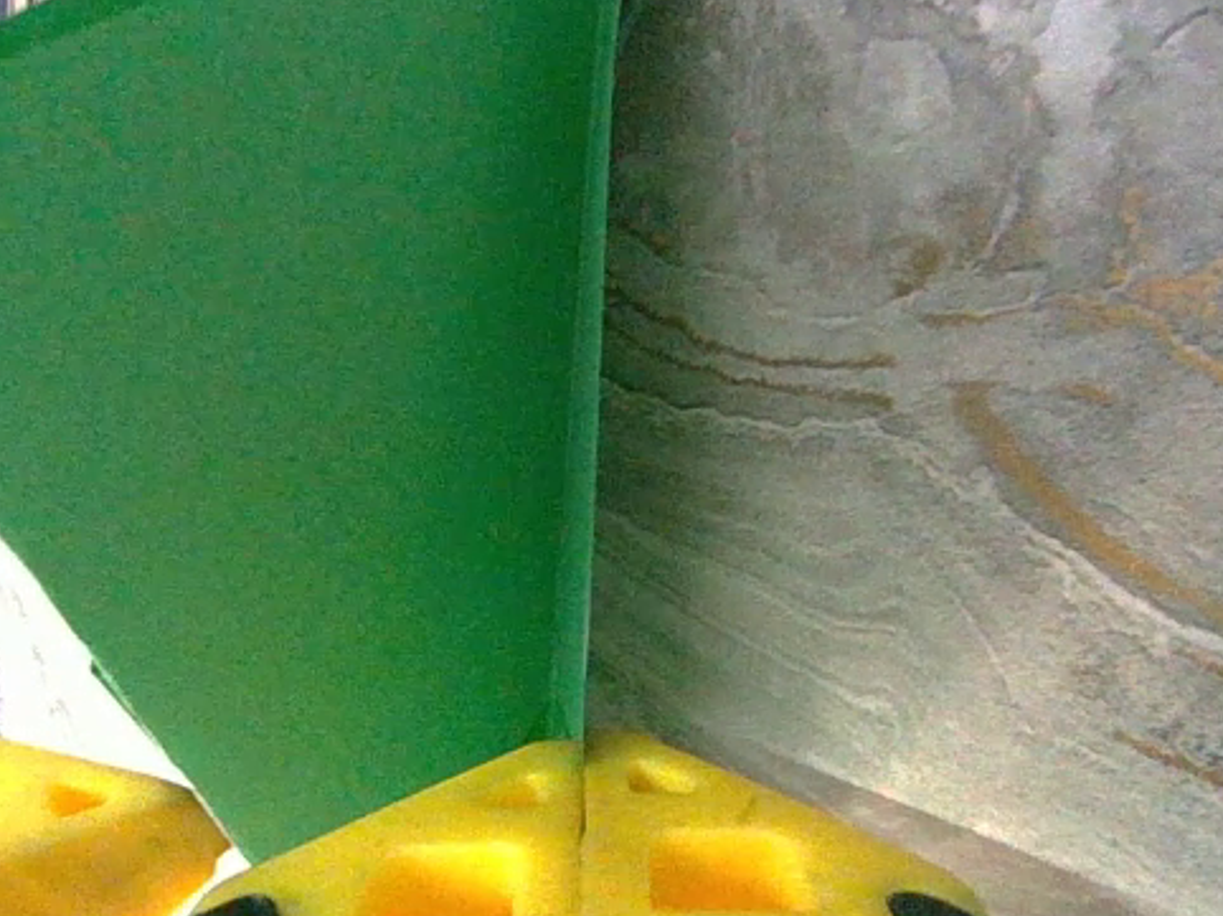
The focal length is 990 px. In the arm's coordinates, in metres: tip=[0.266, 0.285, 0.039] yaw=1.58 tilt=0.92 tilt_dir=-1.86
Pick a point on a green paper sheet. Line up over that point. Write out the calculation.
Green paper sheet: pixel (216, 252)
Spot straight below the gripper: (749, 707)
Offset right in the image ≈ -0.012 m
Offset up in the image ≈ 0.050 m
Image right, in the arm's axes = (cos(yaw), sin(yaw)) = (cos(1.58), sin(1.58)) = (-0.009, 1.000)
Image up, in the arm's axes = (-sin(yaw), cos(yaw)) = (-1.000, -0.009)
Move = offset right × image right + offset up × image up = -0.012 × (-0.009, 1.000) + 0.050 × (-1.000, -0.009) = (-0.050, -0.012) m
Target = tip + move = (0.266, 0.285) + (-0.050, -0.012) = (0.216, 0.273) m
Length of the move = √((-0.050)² + (-0.012)²) = 0.051 m
Lined up to begin with (within 0.02 m)? 0.051 ≥ 0.02, so no
